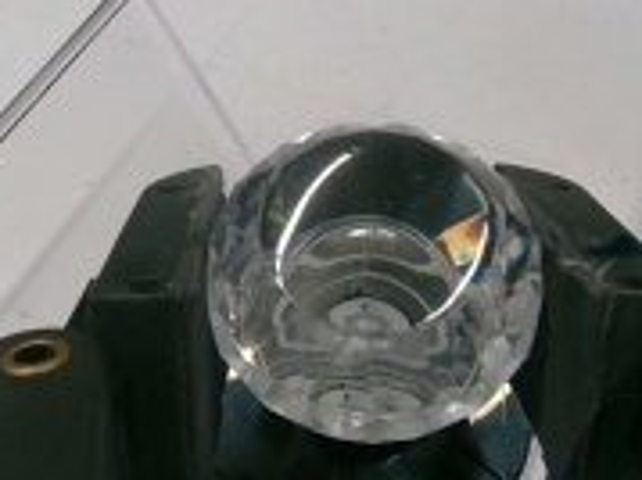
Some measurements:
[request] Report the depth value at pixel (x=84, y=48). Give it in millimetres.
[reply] 173 mm
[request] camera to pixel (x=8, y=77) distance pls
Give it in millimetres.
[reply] 304 mm
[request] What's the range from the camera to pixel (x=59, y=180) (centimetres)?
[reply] 23.8 cm
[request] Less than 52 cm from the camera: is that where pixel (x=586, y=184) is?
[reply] Yep
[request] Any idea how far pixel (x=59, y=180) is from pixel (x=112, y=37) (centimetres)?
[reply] 7.1 cm
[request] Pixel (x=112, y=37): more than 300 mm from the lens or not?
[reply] Nope
